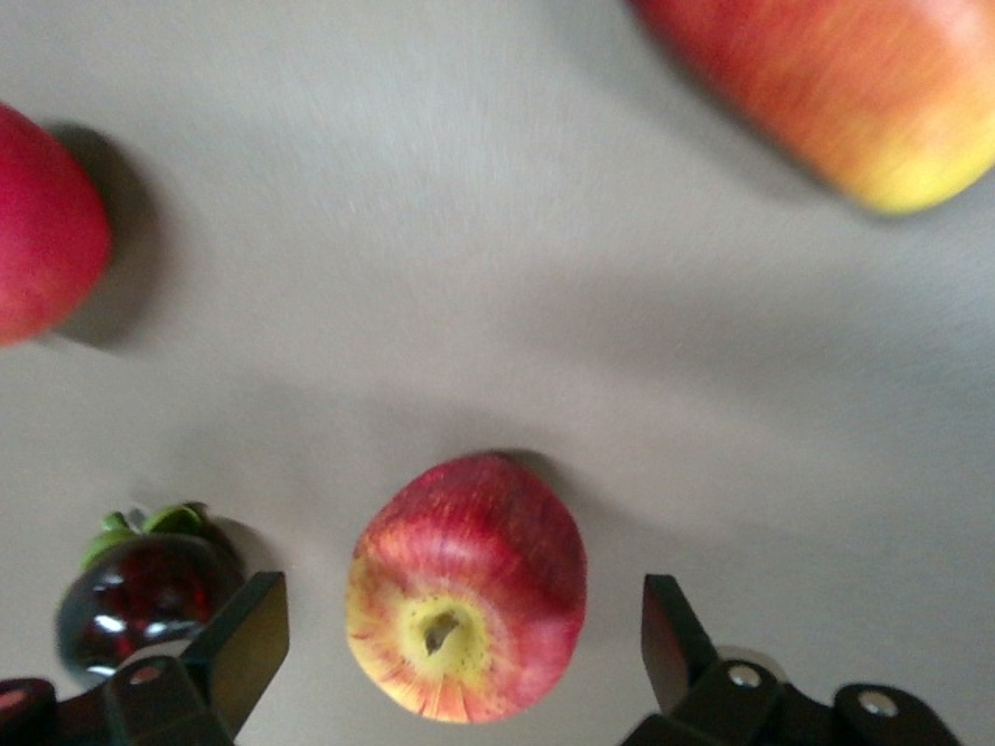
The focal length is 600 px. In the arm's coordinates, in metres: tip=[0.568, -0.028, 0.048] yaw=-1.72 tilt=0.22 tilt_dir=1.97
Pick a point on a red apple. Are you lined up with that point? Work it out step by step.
Red apple: at (467, 586)
Spot straight below the gripper: (464, 607)
Offset right in the image ≈ 0.004 m
Offset up in the image ≈ 0.013 m
Image right, in the arm's axes = (cos(yaw), sin(yaw)) = (cos(-1.72), sin(-1.72)) = (-0.149, -0.989)
Image up, in the arm's axes = (-sin(yaw), cos(yaw)) = (0.989, -0.149)
Move = offset right · image right + offset up · image up = 0.004 · (-0.149, -0.989) + 0.013 · (0.989, -0.149) = (0.012, -0.006) m
Target = tip + move = (0.568, -0.028) + (0.012, -0.006) = (0.580, -0.034) m
Distance to move = √(0.012² + (-0.006)²) = 0.013 m
Lined up (within 0.02 m)? 0.013 < 0.02, so yes
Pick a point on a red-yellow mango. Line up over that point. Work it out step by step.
Red-yellow mango: at (838, 87)
Spot straight below the gripper: (464, 607)
Offset right in the image ≈ 0.086 m
Offset up in the image ≈ 0.128 m
Image right, in the arm's axes = (cos(yaw), sin(yaw)) = (cos(-1.72), sin(-1.72)) = (-0.149, -0.989)
Image up, in the arm's axes = (-sin(yaw), cos(yaw)) = (0.989, -0.149)
Move = offset right · image right + offset up · image up = 0.086 · (-0.149, -0.989) + 0.128 · (0.989, -0.149) = (0.114, -0.104) m
Target = tip + move = (0.568, -0.028) + (0.114, -0.104) = (0.682, -0.132) m
Distance to move = √(0.114² + (-0.104)²) = 0.154 m
Lined up before the move (within 0.02 m)? 0.154 ≥ 0.02, so no
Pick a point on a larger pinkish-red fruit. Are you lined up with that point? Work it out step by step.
Larger pinkish-red fruit: at (41, 224)
Spot straight below the gripper: (464, 607)
Offset right in the image ≈ -0.127 m
Offset up in the image ≈ 0.105 m
Image right, in the arm's axes = (cos(yaw), sin(yaw)) = (cos(-1.72), sin(-1.72)) = (-0.149, -0.989)
Image up, in the arm's axes = (-sin(yaw), cos(yaw)) = (0.989, -0.149)
Move = offset right · image right + offset up · image up = -0.127 · (-0.149, -0.989) + 0.105 · (0.989, -0.149) = (0.123, 0.110) m
Target = tip + move = (0.568, -0.028) + (0.123, 0.110) = (0.691, 0.082) m
Distance to move = √(0.123² + 0.110²) = 0.165 m
Lined up (within 0.02 m)? 0.165 ≥ 0.02, so no
